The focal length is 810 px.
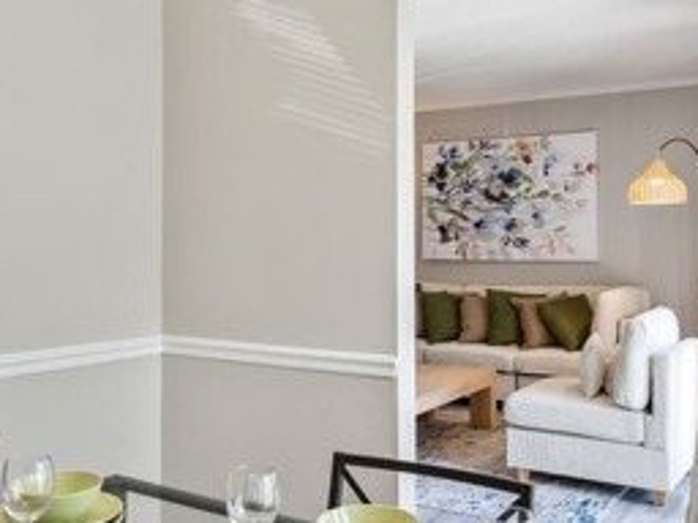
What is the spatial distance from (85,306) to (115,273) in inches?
6.6

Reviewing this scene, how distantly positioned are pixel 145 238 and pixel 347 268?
83 centimetres

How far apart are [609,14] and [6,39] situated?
3.13 meters

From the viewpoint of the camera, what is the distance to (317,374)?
2.71 metres

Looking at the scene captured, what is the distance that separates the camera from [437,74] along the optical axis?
230 inches

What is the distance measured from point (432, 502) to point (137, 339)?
69.0 inches

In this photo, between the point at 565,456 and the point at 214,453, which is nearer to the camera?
the point at 214,453

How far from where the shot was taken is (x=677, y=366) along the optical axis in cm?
389

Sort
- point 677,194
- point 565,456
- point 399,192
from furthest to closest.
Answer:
point 677,194
point 565,456
point 399,192

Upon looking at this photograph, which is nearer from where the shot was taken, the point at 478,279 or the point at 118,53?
the point at 118,53

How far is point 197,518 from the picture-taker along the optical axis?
297cm

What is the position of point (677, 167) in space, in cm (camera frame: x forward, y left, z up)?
(610, -247, 71)

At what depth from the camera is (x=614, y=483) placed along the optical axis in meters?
4.05

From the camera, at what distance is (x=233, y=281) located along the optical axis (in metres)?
2.89

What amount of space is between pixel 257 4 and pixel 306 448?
5.01 feet

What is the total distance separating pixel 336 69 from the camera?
104 inches

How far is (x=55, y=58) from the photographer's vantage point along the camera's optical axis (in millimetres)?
2670

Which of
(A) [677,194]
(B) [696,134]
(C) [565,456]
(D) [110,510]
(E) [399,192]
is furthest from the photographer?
(B) [696,134]

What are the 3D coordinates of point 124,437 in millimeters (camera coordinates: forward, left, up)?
(2928, 807, -630)

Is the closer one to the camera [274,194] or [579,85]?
[274,194]

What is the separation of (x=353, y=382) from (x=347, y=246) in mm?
444

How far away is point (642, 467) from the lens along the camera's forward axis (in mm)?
3933

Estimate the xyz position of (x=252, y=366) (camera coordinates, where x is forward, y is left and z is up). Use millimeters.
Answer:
(2851, 338, -367)
